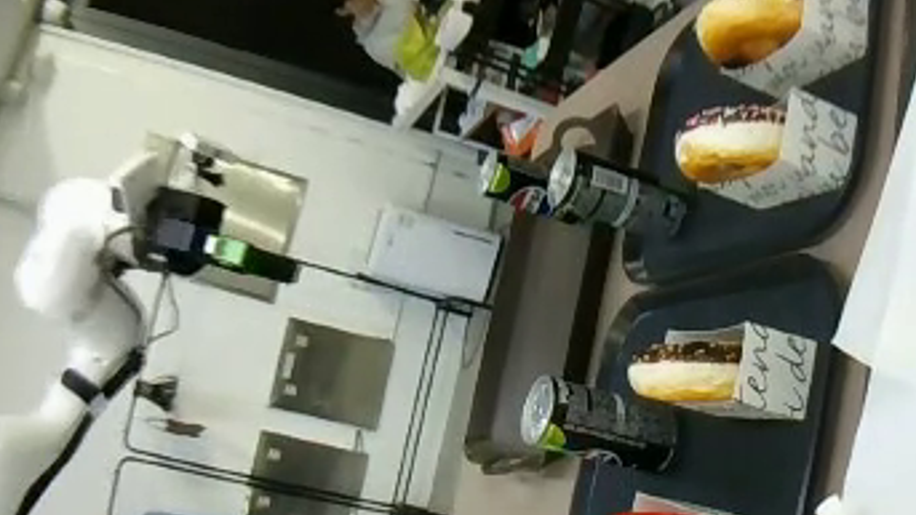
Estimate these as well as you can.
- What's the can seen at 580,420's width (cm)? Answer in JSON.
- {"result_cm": 4.7}
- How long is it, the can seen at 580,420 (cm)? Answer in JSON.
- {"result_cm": 12.0}
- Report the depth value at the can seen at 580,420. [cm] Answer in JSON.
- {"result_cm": 69.1}
